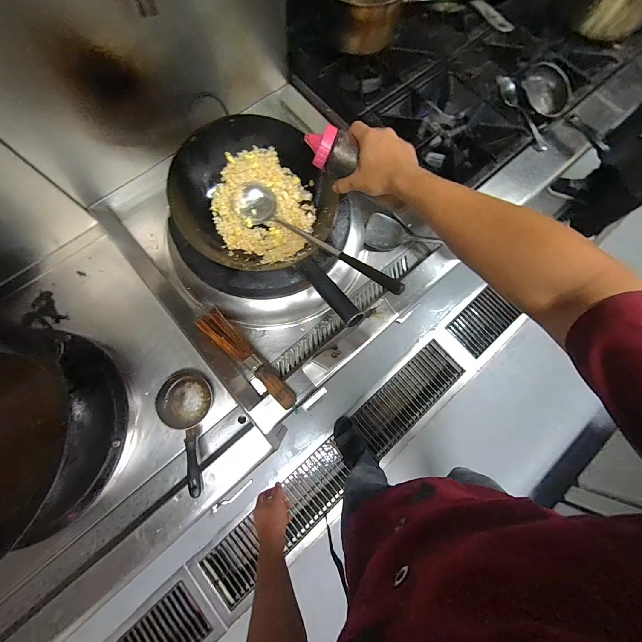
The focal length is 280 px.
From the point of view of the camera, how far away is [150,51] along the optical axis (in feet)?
2.064

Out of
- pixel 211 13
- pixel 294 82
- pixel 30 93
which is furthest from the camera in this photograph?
pixel 294 82

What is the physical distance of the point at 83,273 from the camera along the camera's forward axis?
70.5 centimetres

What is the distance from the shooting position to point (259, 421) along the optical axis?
0.581 metres

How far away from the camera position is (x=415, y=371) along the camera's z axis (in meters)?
1.405

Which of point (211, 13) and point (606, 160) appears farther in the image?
point (606, 160)

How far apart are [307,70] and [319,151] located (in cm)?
47.9

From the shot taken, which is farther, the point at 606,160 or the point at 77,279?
the point at 606,160

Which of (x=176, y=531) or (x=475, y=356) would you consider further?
(x=475, y=356)

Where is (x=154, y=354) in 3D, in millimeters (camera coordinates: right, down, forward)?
(-394, 80, 672)

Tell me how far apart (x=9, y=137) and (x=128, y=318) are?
414mm

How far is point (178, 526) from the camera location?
0.564 meters

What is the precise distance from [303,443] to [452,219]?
1194mm

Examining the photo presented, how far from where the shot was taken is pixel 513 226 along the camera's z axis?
0.280 metres

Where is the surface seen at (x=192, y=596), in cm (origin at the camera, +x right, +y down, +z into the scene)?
(-53.0, 113.9, 117.7)

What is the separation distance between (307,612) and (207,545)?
48.0cm

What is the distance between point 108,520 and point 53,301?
52.0cm

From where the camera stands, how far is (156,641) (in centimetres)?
114.3

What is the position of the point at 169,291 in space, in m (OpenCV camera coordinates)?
(-0.345, -0.067, 0.649)

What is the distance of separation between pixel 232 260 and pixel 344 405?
0.979 m

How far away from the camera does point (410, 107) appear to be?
698 mm

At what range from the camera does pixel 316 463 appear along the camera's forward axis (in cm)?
128.7

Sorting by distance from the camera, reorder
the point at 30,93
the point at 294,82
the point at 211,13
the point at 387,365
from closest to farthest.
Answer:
the point at 30,93
the point at 211,13
the point at 294,82
the point at 387,365
